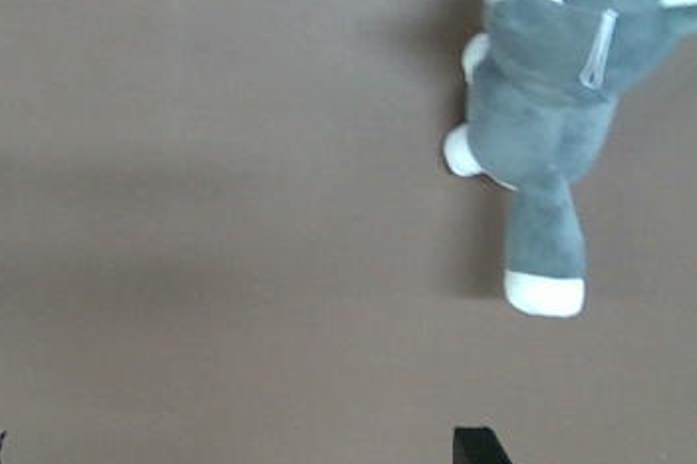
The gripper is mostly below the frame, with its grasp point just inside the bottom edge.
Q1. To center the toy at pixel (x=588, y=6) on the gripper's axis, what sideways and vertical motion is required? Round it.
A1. 19 cm to the right, 12 cm up.

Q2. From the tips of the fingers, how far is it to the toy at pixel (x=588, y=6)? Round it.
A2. 37 cm.

